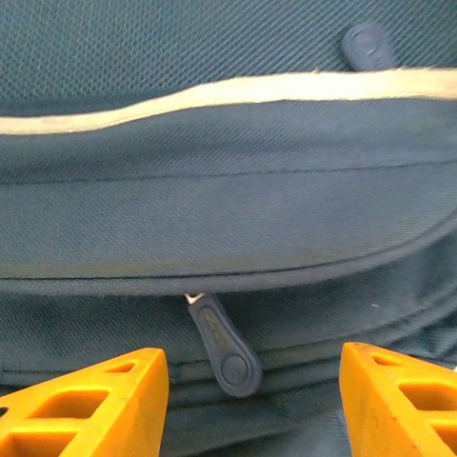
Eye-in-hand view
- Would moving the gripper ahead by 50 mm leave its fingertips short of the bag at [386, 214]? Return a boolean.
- false
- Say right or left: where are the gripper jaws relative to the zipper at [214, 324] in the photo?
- right
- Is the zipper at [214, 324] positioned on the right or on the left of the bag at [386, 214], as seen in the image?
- left
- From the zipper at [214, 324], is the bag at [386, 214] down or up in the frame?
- up
